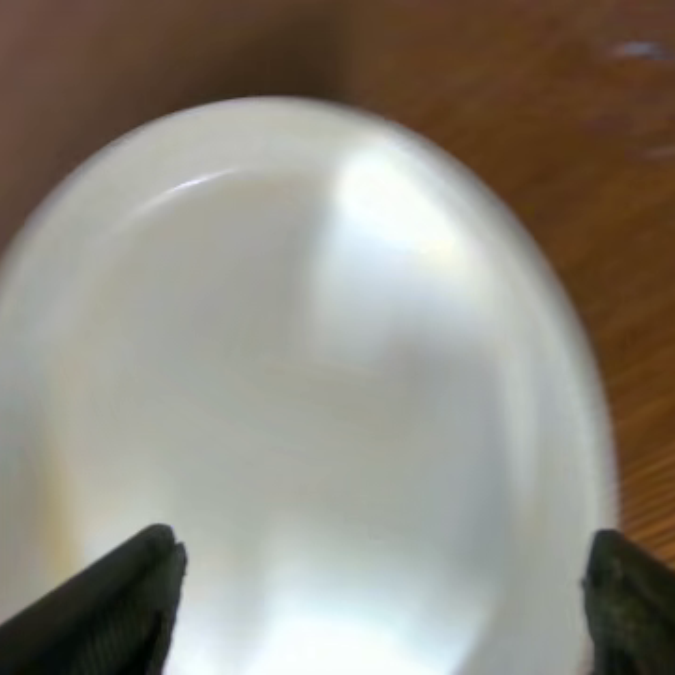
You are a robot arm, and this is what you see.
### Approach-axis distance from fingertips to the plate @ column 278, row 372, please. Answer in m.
About 0.082 m.

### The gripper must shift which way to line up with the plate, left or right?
Left.

